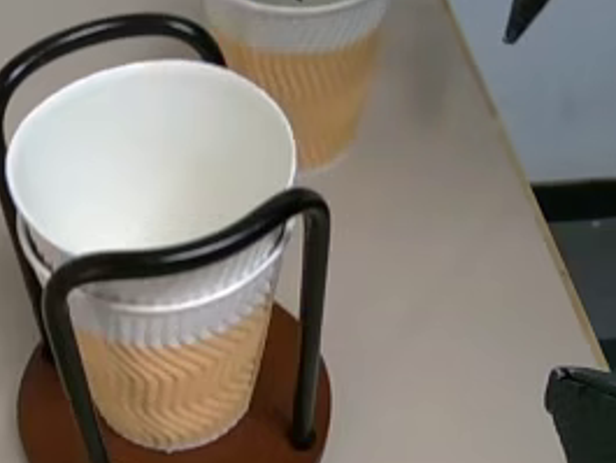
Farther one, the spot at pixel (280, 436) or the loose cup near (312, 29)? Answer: The loose cup near (312, 29).
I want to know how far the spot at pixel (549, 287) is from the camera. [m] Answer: 0.345 metres.
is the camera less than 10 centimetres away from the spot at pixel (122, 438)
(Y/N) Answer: N.
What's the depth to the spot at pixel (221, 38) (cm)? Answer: 34.5 centimetres.
